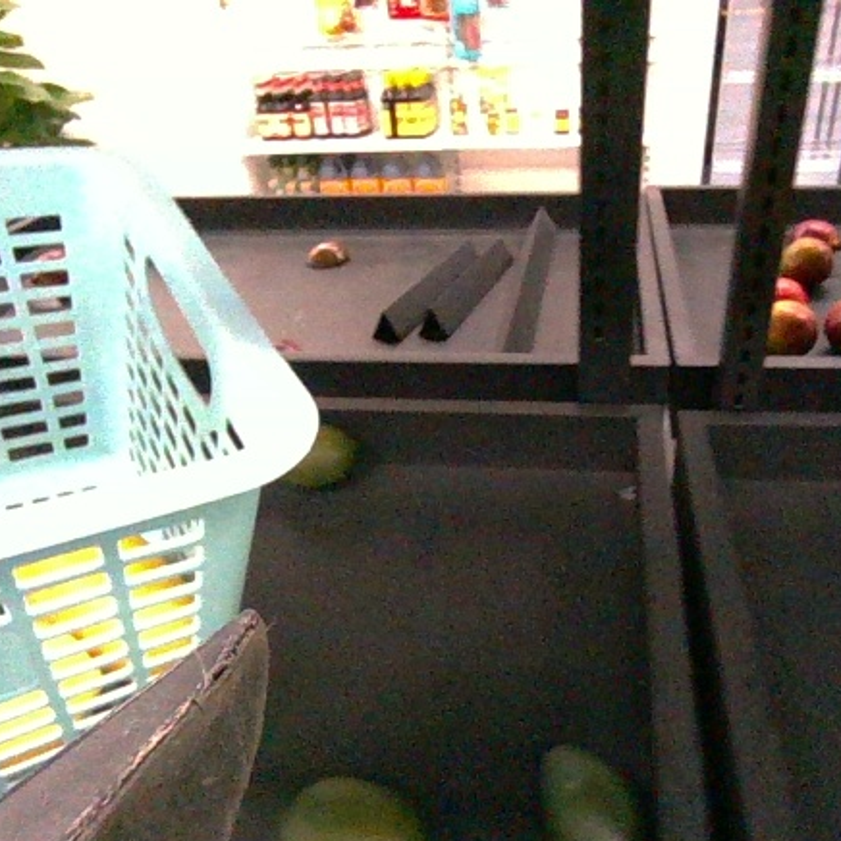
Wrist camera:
Operator: How far must the fingertips go to be at the basket at <76, 384>?
1. 44.5 cm
2. 28.3 cm
Robot: 1
